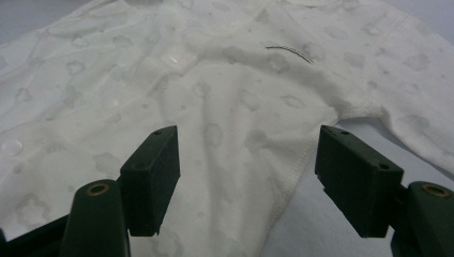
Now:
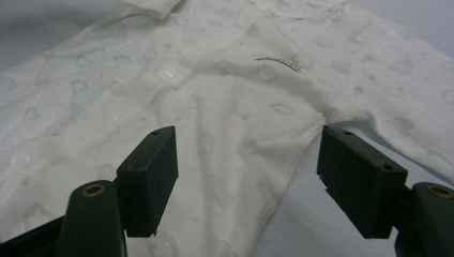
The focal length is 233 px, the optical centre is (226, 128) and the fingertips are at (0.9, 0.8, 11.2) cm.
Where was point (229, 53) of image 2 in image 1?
[237, 39]
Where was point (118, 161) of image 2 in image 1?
[118, 150]
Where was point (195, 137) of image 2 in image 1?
[201, 127]
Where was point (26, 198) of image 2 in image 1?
[18, 187]
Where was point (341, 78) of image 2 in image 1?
[354, 72]
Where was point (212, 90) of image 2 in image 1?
[219, 78]
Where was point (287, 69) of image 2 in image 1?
[299, 59]
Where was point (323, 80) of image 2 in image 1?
[336, 73]
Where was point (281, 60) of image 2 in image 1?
[292, 49]
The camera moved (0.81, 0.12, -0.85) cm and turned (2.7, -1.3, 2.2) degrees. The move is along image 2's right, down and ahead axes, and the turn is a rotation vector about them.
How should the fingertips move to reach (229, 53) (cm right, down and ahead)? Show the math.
Match in image 1: (237, 39)
Lens distortion: small, but the parallax is too slight for a reliable depth
Depth by eye ≈ 20.0 cm
Right of the camera = (x − centre x) × depth / focal length = (229 − 226) × 20.0 / 233 = 0.3 cm
Down from the camera = (y − centre y) × depth / focal length = (53 − 128) × 20.0 / 233 = -6.4 cm
Offset = (right, down, depth) − fingertips = (0.3, -6.4, 20.0) − (0.9, 0.8, 11.2) = (-0.6, -7.2, 8.8) cm
Would the fingertips close on that exact spot? no
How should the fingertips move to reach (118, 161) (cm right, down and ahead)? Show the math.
Match in image 1: (118, 150)
Lens distortion: small
With the camera's turn undone = (118, 150) rotated by (-2.7, 1.3, -2.2) degrees = (125, 165)
Disparity in x = 125 − 118 = 7 px, too small to triangulate
Depth by eye ≈ 15.1 cm
Right of the camera = (x − centre x) × depth / focal length = (118 − 226) × 15.1 / 233 = -7.0 cm
Down from the camera = (y − centre y) × depth / focal length = (161 − 128) × 15.1 / 233 = 2.1 cm
Offset = (right, down, depth) − fingertips = (-7.0, 2.1, 15.1) − (0.9, 0.8, 11.2) = (-7.9, 1.3, 3.9) cm
Would the fingertips close on that exact spot? no
